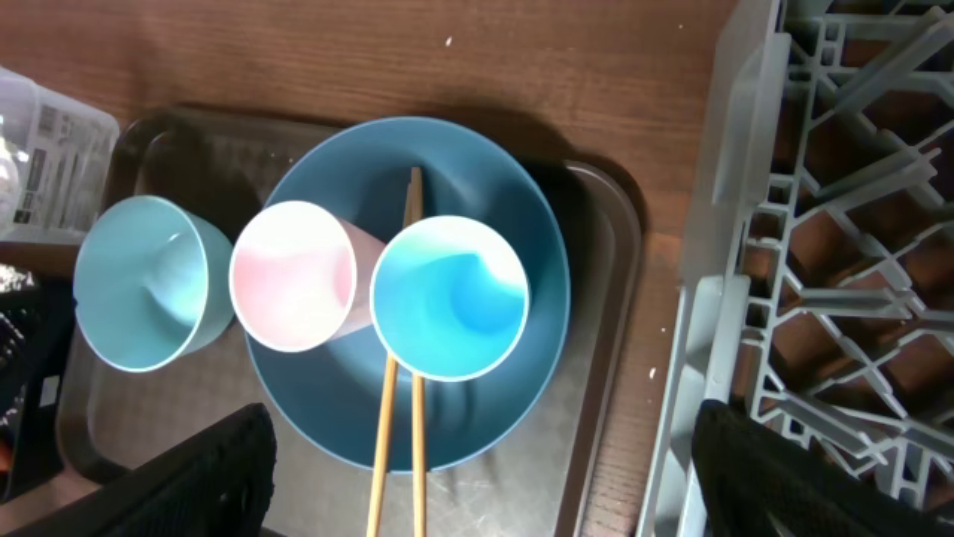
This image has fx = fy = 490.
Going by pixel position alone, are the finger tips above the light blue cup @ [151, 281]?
no
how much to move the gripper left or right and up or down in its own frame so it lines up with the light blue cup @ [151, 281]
left by 256 millimetres, down by 97 millimetres
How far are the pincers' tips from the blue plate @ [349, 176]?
250 millimetres
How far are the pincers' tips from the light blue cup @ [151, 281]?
382 millimetres
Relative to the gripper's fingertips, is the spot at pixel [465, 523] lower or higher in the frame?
lower
